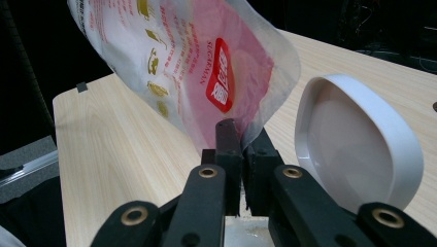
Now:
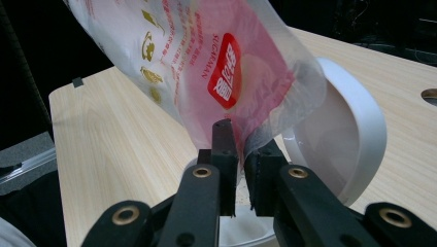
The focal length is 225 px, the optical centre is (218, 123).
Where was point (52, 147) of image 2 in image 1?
[54, 150]
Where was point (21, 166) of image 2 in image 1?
[22, 168]
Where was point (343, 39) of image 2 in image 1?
[347, 46]
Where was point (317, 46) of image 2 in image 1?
[324, 54]
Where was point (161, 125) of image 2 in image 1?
[165, 132]
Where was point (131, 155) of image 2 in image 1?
[135, 164]
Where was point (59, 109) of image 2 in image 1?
[62, 113]
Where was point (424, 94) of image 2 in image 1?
[435, 105]
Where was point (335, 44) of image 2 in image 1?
[342, 53]
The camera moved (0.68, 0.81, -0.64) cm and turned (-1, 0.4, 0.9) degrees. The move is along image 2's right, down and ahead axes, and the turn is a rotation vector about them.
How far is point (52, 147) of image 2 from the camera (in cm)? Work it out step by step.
Same point in image 1: (54, 150)
Lens distortion: small
Corrected for the turn = (54, 150) rotated by (1, -0.4, -0.9) degrees = (52, 149)
Disparity in y = 149 − 147 = 2 px, too small to triangulate
Depth by eye ≈ 126.8 cm
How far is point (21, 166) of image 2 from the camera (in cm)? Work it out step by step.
Same point in image 1: (22, 168)
Lens distortion: small
Corrected for the turn = (22, 168) rotated by (1, -0.4, -0.9) degrees = (21, 167)
Disparity in y = 167 − 166 = 1 px, too small to triangulate
Depth by eye ≈ 118.7 cm
